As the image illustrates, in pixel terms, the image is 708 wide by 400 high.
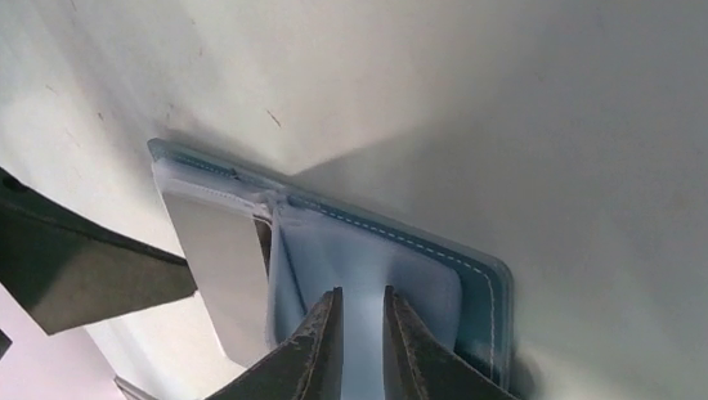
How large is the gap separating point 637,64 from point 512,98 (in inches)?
0.88

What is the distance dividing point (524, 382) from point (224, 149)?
0.121 m

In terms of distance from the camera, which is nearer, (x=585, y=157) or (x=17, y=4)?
(x=585, y=157)

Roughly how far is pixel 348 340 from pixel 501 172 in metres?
0.083

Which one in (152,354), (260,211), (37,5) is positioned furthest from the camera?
(152,354)

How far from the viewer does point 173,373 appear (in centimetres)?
46.3

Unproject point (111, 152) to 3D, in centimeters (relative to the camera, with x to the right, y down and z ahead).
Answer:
(-12.1, -2.3, 28.1)

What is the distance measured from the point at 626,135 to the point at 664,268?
0.025 meters

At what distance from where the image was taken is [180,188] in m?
0.199

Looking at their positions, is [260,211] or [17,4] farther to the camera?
[17,4]

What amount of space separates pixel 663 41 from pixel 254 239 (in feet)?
0.444

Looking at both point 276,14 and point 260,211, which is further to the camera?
point 260,211

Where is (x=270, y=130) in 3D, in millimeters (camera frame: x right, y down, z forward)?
(-24, -20, 163)

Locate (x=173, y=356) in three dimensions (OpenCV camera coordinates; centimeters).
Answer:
(-14.1, 12.2, 42.6)

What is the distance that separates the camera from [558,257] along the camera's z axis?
0.108 meters

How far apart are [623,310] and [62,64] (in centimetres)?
26.6

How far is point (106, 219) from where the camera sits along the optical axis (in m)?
0.359

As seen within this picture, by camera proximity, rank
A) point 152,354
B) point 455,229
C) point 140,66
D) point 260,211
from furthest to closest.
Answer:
point 152,354 > point 140,66 > point 260,211 > point 455,229

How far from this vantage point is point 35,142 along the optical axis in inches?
15.56

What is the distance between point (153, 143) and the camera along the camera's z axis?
0.761 feet

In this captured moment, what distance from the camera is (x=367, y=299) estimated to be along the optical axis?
0.155 m

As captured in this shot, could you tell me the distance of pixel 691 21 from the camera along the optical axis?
7.4 centimetres

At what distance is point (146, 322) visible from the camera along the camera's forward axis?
437mm
